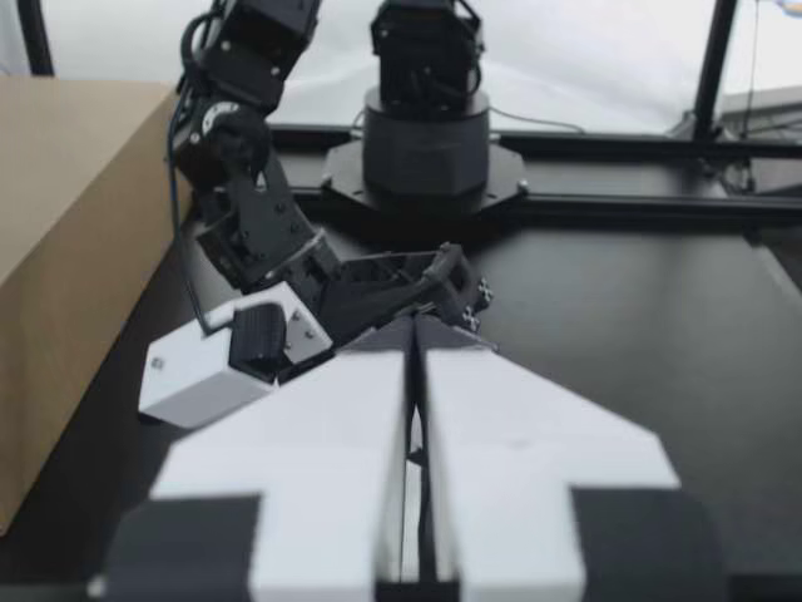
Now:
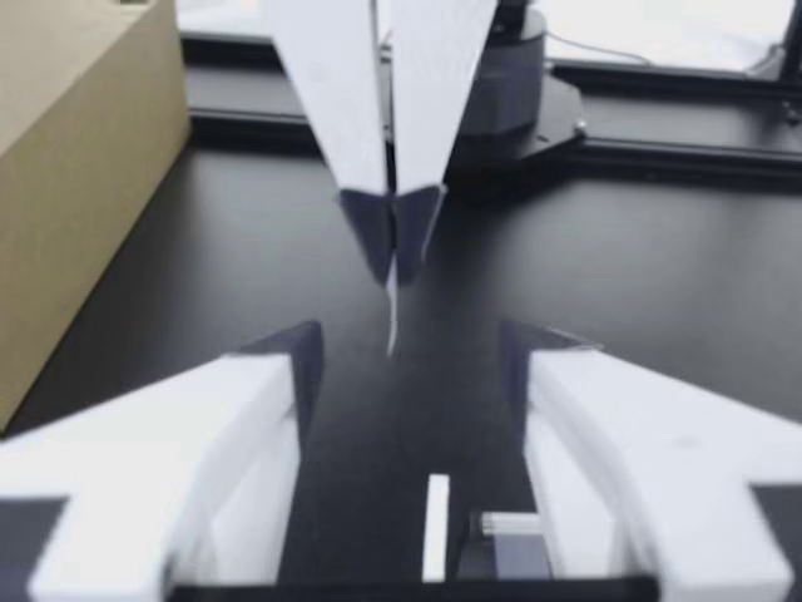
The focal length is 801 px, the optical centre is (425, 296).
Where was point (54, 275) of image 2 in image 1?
[93, 322]
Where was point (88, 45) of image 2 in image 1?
[112, 136]
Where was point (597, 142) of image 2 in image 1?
[538, 197]
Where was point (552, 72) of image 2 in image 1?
[498, 141]
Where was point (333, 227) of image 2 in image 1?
hidden
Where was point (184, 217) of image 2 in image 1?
[192, 277]
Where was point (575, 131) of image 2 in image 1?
[519, 188]
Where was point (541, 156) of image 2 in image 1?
[491, 210]
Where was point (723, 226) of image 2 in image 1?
[649, 260]
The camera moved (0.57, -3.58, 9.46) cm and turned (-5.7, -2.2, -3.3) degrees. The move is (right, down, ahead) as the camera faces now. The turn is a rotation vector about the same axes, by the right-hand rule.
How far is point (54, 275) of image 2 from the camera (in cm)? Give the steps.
Same point in image 1: (93, 322)
Lens distortion: small
Without the rotation = (93, 322) rotated by (5.7, 2.2, 3.3) degrees = (129, 224)
Parallax in x = 129 − 54 = 75 px
Pixels from centre = 129 − 425 = -296 px
Depth = (focal length × move right − pixels from centre × move ahead) ÷ parallax = (801 × 0.57 − (-296) × 9.46) ÷ 75 = (456.57 − (-2800.16)) ÷ 75 = 3256.73 ÷ 75 = 43.4 cm
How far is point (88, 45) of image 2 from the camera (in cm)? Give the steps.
Same point in image 1: (112, 136)
Lens distortion: small
Without the rotation = (112, 136) rotated by (5.7, 2.2, 3.3) degrees = (151, 37)
Parallax in x = 151 − 88 = 63 px
Pixels from centre = 151 − 425 = -274 px
Depth = (focal length × move right − pixels from centre × move ahead) ÷ parallax = (801 × 0.57 − (-274) × 9.46) ÷ 63 = (456.57 − (-2592.04)) ÷ 63 = 3048.61 ÷ 63 = 48.4 cm
